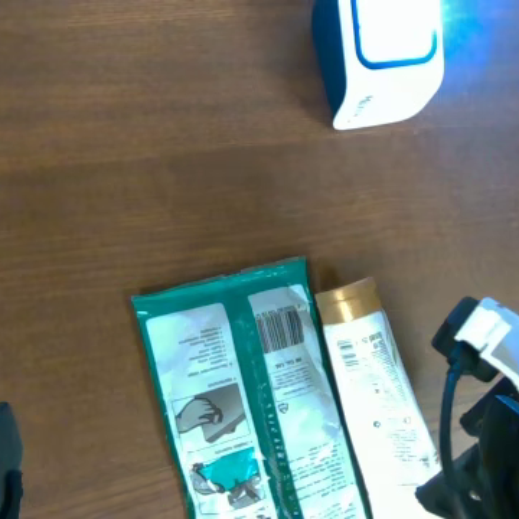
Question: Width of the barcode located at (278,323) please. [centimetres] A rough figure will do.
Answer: approx. 4 cm

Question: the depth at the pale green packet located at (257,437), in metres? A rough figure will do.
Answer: approx. 0.35 m

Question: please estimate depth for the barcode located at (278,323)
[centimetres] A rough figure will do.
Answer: approx. 37 cm

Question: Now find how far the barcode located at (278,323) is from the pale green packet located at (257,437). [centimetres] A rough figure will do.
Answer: approx. 9 cm

